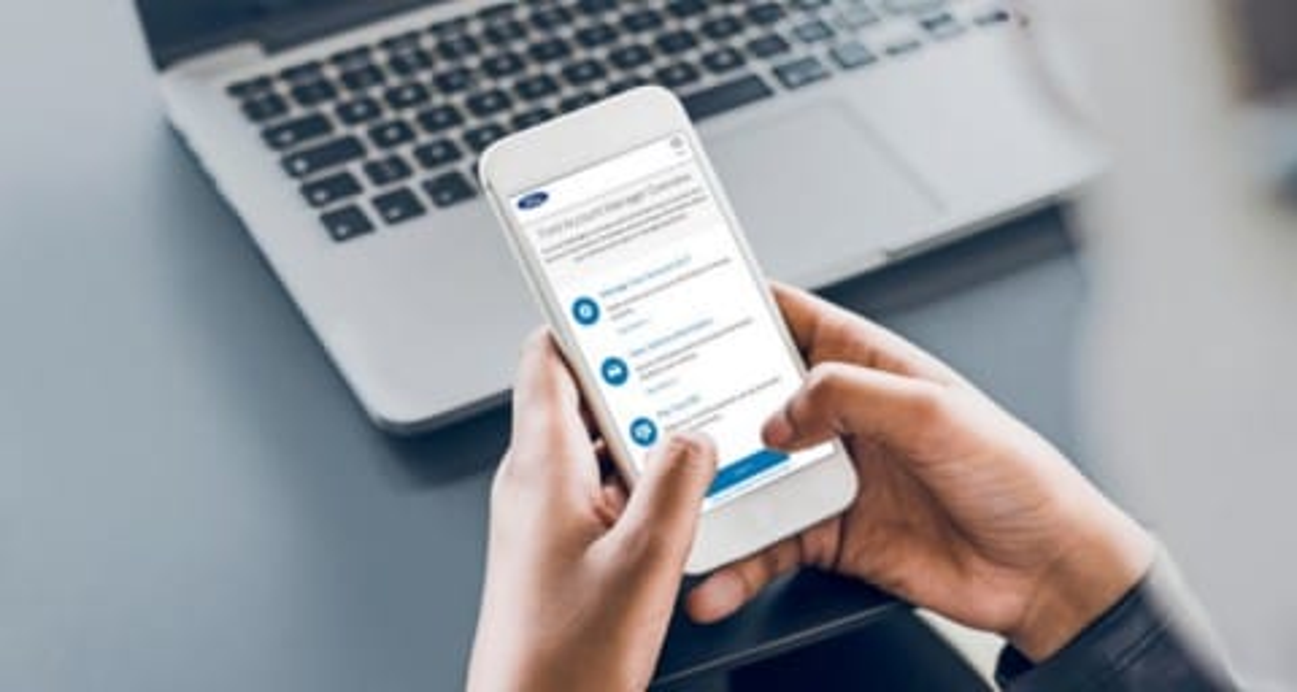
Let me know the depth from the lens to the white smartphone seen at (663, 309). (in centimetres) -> About 84.8 cm.
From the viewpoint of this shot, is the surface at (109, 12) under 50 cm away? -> No.
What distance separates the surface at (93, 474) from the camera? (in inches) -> About 35.9 in from the camera.
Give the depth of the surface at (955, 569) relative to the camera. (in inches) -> About 33.8 in.
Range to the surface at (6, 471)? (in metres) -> Looks like 0.916 m.
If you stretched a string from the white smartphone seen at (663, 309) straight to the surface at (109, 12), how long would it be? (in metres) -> Approximately 0.334 m.
